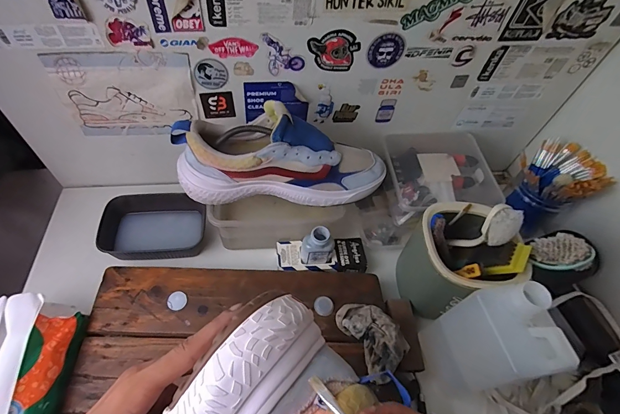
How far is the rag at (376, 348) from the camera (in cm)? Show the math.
Edges: (340, 307), (388, 381)
Actual size ≈ 11.5 cm
Size in pixels = √((388 − 340)² + (381 − 307)²) = 88 px
Focal length ≈ 340 px
Distance from the camera = focal length × actual size ÷ size in pixels = 340 × 11.5 ÷ 88 = 44.4 cm
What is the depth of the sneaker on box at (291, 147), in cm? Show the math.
Edges: (176, 161), (386, 166)
Actual size ≈ 29.1 cm
Size in pixels = √((386 − 176)² + (166 − 161)²) = 210 px
Distance from the camera = focal length × actual size ÷ size in pixels = 340 × 29.1 ÷ 210 = 47.1 cm
